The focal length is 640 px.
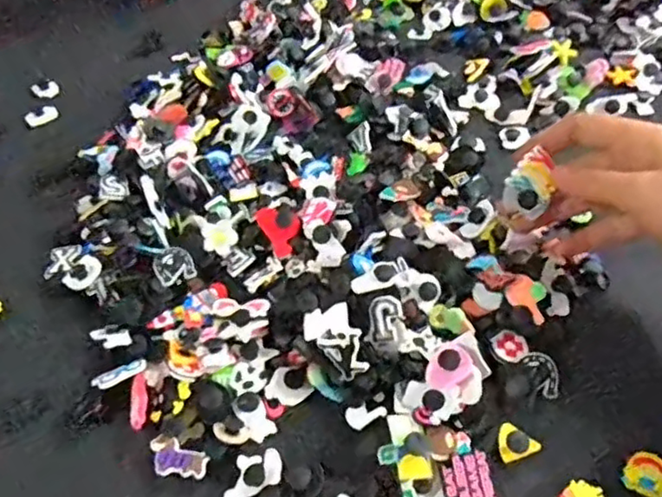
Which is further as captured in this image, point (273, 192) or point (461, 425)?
point (273, 192)

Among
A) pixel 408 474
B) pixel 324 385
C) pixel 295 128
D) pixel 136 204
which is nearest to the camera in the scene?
pixel 408 474

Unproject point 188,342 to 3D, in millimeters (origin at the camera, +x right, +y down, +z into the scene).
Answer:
(-85, 56, 384)

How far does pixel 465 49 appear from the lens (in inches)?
22.21

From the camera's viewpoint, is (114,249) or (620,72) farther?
(620,72)

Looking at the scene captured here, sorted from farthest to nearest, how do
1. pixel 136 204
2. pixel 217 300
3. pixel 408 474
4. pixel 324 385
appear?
pixel 136 204 → pixel 217 300 → pixel 324 385 → pixel 408 474

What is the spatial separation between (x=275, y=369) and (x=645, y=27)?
45.6 centimetres

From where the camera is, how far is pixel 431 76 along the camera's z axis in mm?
534

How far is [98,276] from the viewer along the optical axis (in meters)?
0.415

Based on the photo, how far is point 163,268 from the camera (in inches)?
16.16

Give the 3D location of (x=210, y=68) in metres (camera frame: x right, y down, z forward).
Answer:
(-0.103, -0.153, 0.543)

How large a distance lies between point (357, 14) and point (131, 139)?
9.80 inches

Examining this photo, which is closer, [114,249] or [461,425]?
[461,425]

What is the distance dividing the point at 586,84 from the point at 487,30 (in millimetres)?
110

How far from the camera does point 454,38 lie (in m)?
0.576

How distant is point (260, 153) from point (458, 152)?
0.149 m

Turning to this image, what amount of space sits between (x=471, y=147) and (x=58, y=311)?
31.4 cm

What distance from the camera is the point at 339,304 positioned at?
14.53 inches

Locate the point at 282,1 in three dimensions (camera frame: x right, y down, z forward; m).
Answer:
(-0.046, -0.232, 0.597)

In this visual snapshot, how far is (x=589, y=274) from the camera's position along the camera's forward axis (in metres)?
0.395

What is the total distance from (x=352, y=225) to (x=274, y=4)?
286mm

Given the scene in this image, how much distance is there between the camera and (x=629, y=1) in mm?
580

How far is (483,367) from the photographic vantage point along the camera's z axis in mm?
341
